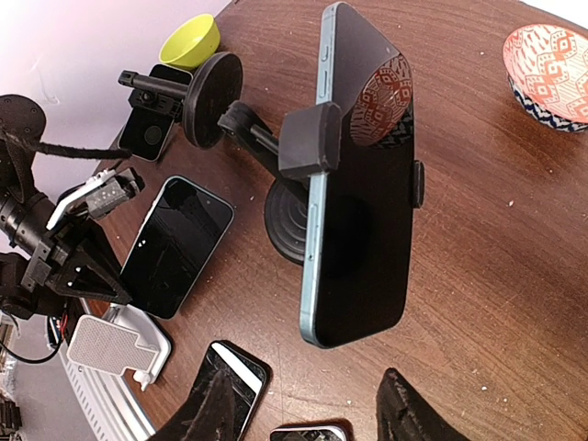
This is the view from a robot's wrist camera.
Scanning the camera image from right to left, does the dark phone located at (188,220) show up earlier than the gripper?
No
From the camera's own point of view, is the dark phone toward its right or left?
Left
